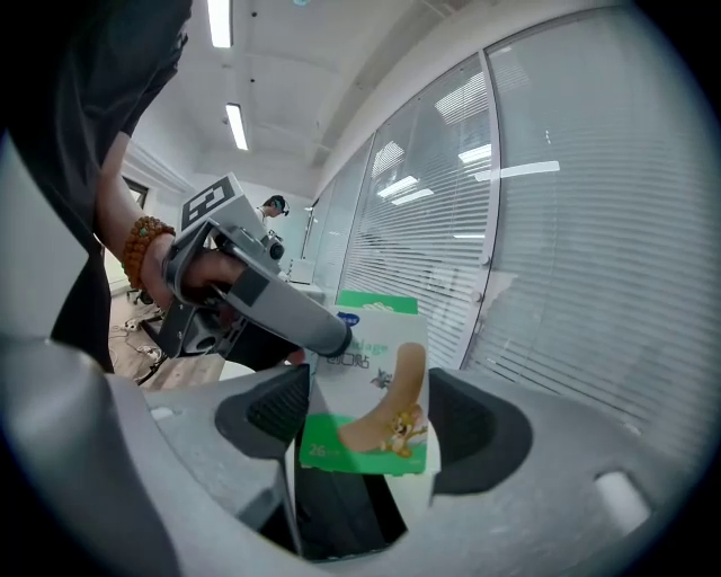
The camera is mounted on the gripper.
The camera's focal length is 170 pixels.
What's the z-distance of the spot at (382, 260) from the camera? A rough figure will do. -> 0.92 m
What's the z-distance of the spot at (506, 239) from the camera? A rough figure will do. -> 0.37 m
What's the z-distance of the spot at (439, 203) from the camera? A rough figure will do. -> 0.61 m
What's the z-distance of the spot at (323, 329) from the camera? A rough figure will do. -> 0.11 m
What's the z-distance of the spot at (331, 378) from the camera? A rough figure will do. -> 0.11 m
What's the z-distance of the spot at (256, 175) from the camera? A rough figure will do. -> 3.27 m
